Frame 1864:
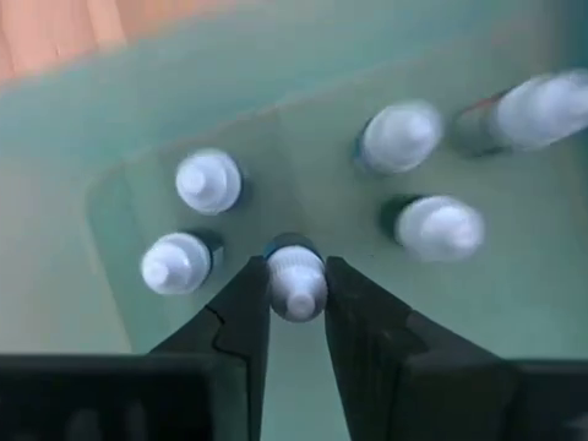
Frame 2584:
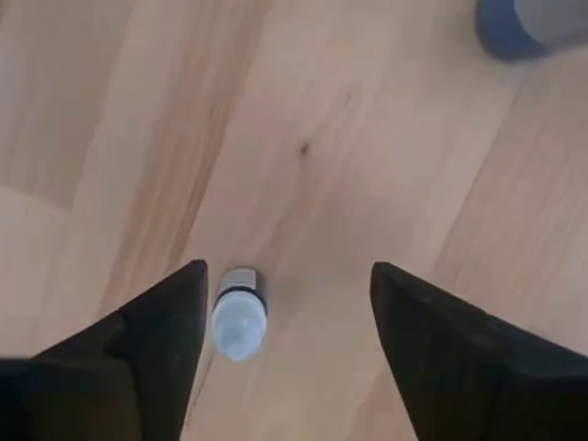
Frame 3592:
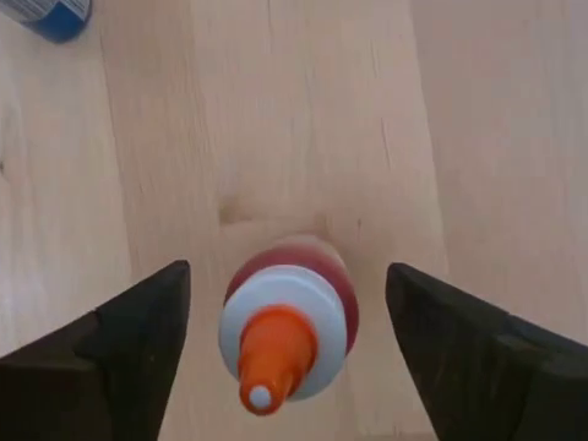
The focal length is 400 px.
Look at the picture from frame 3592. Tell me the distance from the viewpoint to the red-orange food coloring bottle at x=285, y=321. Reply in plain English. Somewhere near 7.7 centimeters.
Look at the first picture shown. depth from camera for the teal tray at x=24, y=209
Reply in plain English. The depth is 14.5 centimeters.
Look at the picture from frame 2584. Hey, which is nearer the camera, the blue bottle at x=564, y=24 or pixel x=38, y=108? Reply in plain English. the blue bottle at x=564, y=24
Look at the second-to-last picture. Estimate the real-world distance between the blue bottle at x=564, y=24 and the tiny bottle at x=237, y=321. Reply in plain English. 12.6 centimeters or so.
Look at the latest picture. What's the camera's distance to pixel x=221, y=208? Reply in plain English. It's 18.1 centimeters away.
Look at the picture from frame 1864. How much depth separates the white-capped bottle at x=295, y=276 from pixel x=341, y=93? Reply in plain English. 4.4 centimeters.
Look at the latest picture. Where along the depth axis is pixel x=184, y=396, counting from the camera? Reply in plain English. It's roughly 18.4 centimeters from the lens.
